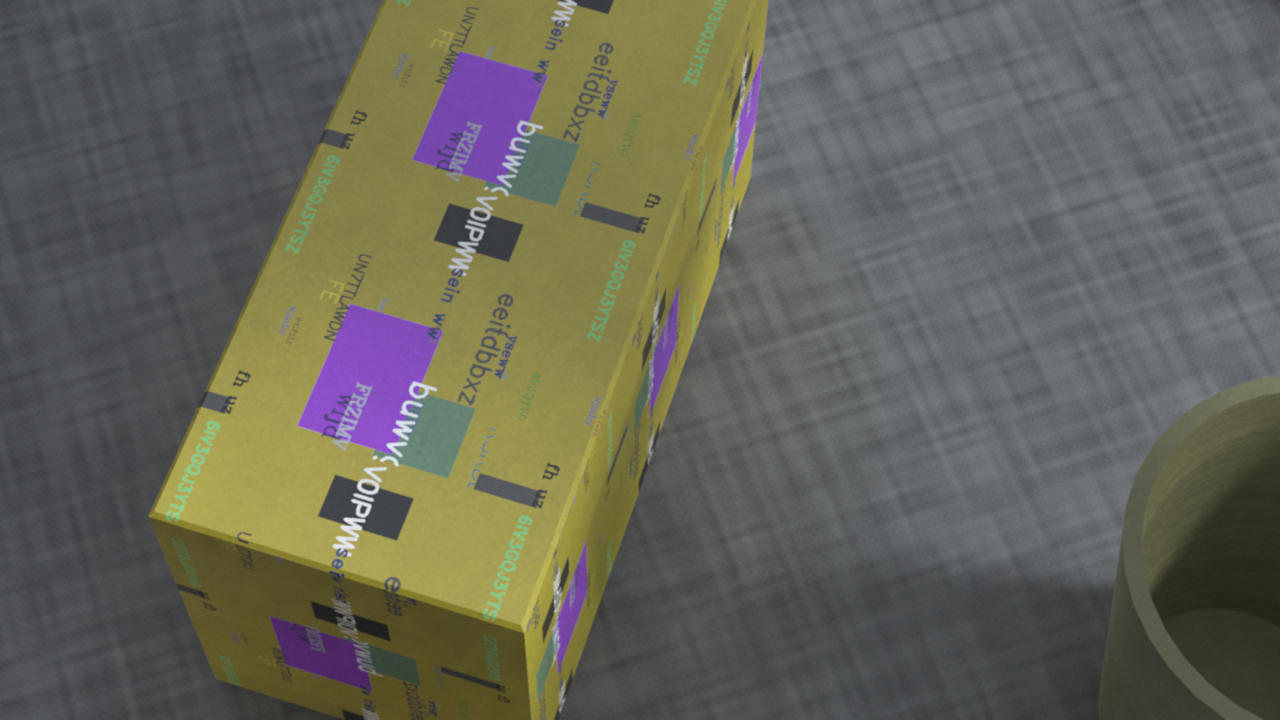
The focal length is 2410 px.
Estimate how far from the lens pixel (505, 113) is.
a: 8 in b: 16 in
b
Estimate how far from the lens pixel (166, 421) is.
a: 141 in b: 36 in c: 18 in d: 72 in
c
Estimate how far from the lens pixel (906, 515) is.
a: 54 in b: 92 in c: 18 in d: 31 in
c
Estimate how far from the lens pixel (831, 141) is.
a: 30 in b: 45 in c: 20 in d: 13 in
c
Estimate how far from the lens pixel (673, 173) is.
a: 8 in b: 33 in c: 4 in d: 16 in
d
